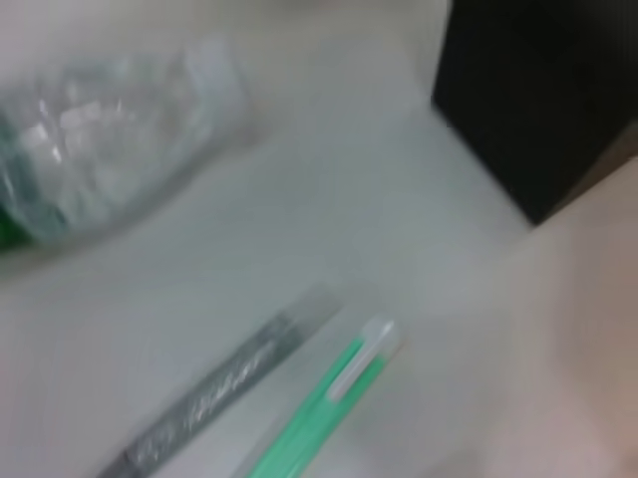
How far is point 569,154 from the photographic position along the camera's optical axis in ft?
0.638

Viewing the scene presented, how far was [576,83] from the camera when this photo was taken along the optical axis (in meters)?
0.170

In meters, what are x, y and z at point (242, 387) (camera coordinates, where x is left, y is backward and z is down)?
(0.033, -0.238, 0.058)

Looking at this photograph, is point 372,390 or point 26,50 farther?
point 26,50

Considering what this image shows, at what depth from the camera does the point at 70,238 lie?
0.260m

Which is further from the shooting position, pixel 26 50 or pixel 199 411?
pixel 26 50

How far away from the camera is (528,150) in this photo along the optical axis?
0.707 ft

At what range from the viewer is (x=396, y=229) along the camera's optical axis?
9.83 inches

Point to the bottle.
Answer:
(101, 130)

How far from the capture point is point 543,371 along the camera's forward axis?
23.1 cm

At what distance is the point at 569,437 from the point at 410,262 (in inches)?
3.43

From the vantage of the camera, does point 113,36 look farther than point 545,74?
Yes

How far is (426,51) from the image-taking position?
0.879 feet

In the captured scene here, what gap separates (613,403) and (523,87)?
123mm

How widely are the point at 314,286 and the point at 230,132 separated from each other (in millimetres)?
79

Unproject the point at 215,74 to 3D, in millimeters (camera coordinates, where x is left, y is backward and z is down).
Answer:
(49, -272, -75)

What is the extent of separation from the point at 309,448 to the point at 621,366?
12.2 centimetres

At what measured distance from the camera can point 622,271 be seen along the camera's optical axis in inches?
9.39

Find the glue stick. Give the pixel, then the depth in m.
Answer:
(214, 393), 0.236 m

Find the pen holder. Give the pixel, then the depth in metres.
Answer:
(538, 90), 0.189 metres

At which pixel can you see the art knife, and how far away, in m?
(329, 408), 0.232 m
